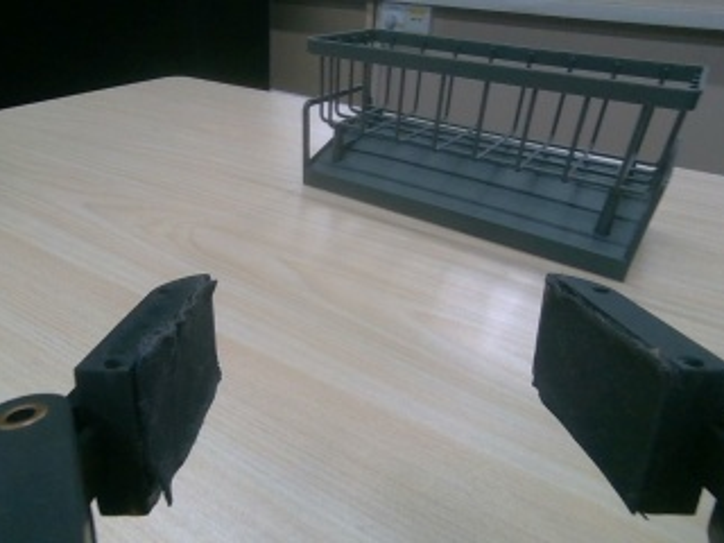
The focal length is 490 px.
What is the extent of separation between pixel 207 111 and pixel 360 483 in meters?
0.477

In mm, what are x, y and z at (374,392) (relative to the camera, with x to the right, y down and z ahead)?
(5, 50, 205)

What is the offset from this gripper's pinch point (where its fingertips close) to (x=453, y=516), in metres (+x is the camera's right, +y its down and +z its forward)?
(0.028, 0.073, 0.048)

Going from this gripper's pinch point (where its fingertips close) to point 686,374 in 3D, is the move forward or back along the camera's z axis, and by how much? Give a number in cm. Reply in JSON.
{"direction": "back", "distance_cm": 4.5}

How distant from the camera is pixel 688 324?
261mm

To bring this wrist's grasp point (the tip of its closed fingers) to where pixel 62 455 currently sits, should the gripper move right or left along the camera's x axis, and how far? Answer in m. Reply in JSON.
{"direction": "left", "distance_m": 0.035}

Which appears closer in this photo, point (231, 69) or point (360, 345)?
point (360, 345)

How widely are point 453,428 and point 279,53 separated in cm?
196.1

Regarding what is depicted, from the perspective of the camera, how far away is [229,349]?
0.723 ft

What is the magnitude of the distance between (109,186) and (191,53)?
120.5 cm

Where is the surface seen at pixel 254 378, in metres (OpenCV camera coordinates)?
(-0.046, 0.046, 0.206)

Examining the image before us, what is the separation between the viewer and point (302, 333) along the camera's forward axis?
23.3 cm

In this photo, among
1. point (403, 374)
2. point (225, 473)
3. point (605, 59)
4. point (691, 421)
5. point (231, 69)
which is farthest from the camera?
point (231, 69)

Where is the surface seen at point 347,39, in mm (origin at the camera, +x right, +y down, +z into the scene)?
(-12, -176, 371)

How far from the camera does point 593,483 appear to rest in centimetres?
17.7

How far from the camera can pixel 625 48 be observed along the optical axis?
1.398 meters

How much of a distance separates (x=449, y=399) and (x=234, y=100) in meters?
0.497

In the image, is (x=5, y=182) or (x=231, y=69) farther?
(x=231, y=69)

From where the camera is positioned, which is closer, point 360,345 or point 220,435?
point 220,435

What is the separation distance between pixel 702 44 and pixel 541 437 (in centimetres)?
153.5

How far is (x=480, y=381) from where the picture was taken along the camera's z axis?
0.215 metres

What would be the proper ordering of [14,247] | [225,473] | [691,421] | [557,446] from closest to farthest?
[691,421], [225,473], [557,446], [14,247]

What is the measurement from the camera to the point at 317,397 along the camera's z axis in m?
0.200

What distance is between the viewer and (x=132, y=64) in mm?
1223

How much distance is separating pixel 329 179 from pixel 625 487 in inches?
12.55

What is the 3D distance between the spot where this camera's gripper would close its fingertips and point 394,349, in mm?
120

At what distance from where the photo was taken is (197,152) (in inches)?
16.89
